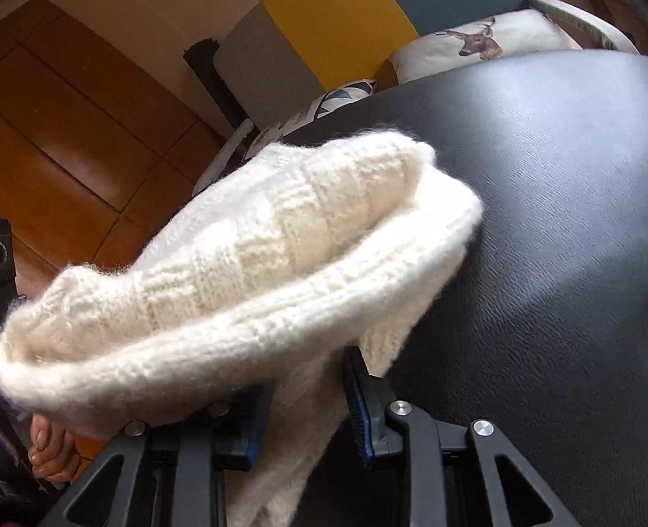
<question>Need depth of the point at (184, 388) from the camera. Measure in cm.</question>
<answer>7.0 centimetres</answer>
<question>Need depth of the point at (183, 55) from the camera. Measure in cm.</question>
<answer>96.6 centimetres</answer>
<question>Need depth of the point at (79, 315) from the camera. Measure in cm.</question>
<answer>6.3 centimetres</answer>
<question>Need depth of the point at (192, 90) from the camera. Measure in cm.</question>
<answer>127.7 centimetres</answer>
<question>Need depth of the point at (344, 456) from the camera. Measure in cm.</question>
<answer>11.8 centimetres</answer>
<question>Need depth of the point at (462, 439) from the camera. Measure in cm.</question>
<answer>6.2 centimetres</answer>
